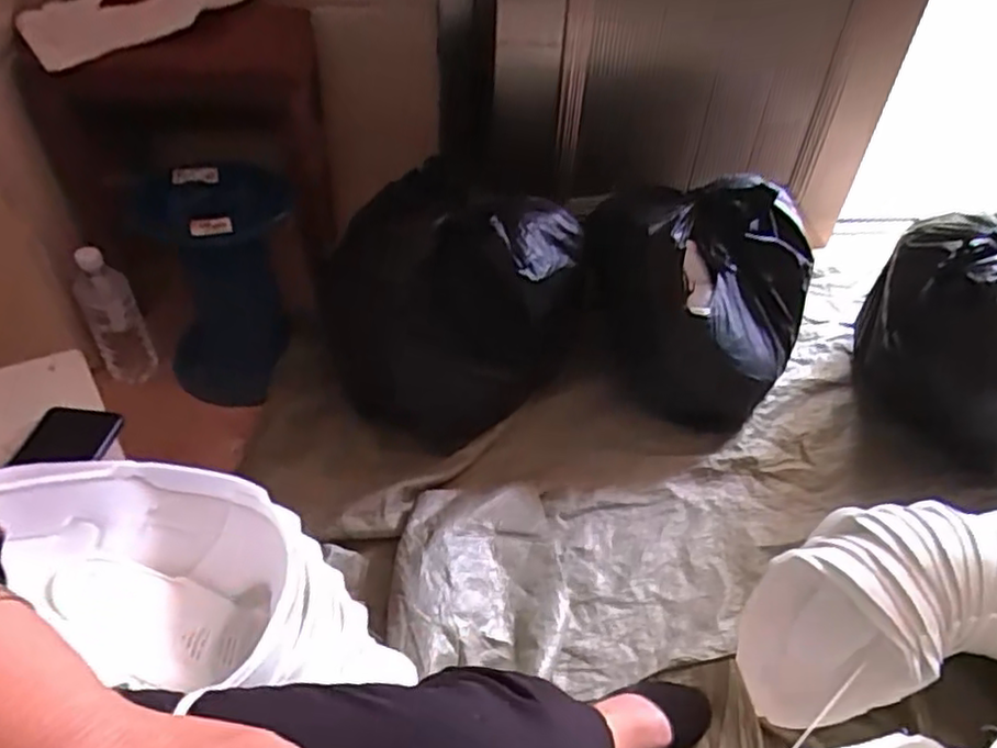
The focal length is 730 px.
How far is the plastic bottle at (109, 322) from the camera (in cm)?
100.4
